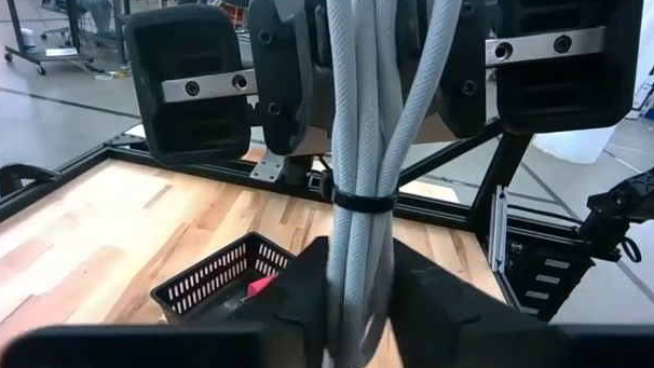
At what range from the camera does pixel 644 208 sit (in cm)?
60.3

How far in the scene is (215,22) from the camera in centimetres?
14.2

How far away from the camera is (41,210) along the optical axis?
503 mm

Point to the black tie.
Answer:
(365,202)

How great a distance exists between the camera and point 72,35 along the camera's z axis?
3.596m

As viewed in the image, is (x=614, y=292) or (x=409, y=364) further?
(x=614, y=292)

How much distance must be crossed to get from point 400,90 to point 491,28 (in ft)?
0.295

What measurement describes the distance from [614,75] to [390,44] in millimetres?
108

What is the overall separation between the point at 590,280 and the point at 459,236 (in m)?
1.979

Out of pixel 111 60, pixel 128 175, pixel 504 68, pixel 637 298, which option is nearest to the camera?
pixel 504 68

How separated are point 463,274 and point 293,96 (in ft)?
1.700

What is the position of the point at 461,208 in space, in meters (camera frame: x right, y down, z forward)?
(0.270, 0.050, 0.701)

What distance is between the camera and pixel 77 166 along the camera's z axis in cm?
59.8

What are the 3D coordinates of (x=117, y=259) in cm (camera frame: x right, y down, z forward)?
(-27.4, 9.9, 44.9)

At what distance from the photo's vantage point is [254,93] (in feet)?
0.465

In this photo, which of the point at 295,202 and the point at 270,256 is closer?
the point at 270,256

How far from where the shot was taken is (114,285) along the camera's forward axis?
413mm

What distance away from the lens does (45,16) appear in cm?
379.5
